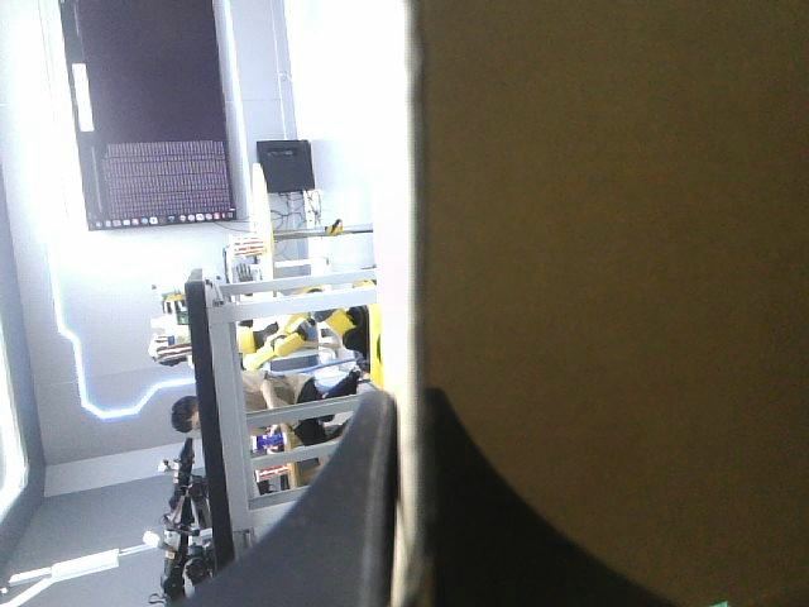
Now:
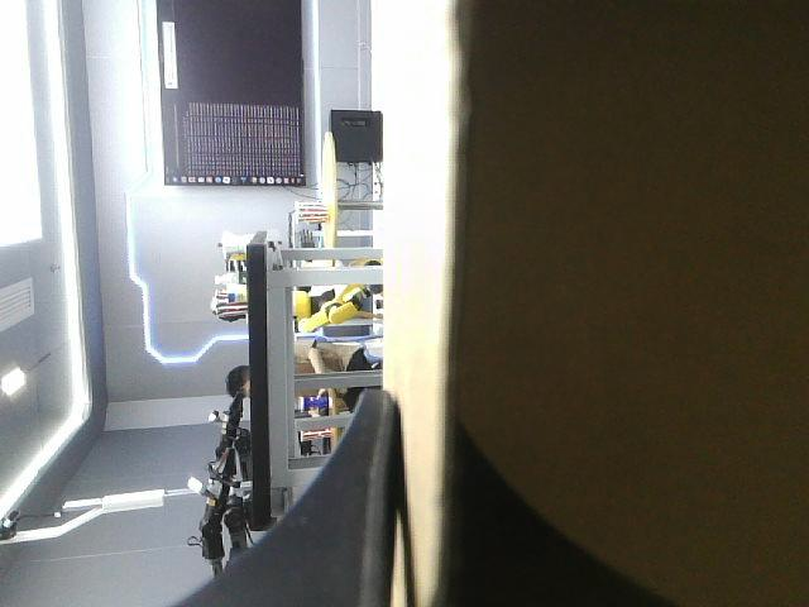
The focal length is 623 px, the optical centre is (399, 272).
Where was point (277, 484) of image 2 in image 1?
[238, 527]
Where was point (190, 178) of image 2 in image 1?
[114, 222]
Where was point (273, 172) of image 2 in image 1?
[202, 209]
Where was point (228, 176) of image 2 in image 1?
[155, 216]
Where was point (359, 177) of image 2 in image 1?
[292, 207]
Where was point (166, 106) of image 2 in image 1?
[83, 150]
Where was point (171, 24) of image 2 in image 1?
[81, 66]
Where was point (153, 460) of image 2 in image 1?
[101, 521]
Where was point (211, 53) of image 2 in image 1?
[127, 93]
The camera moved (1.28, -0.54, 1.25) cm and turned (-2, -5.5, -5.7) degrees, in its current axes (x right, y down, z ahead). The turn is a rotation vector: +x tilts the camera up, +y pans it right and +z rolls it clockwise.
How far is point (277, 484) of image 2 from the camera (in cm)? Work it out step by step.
Match in image 1: (238, 527)
Lens distortion: small
Without the rotation = (238, 527) rotated by (2, 5.5, 5.7) degrees = (280, 483)
Parallax in x = 280 − 277 = 3 px, too small to triangulate
Depth ≈ 254.0 cm
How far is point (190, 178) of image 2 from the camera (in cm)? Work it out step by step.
Match in image 1: (114, 222)
Lens distortion: small
Without the rotation = (114, 222) rotated by (2, 5.5, 5.7) degrees = (190, 178)
Parallax in x = 190 − 190 = 0 px, too small to triangulate
Depth ≈ 583.7 cm
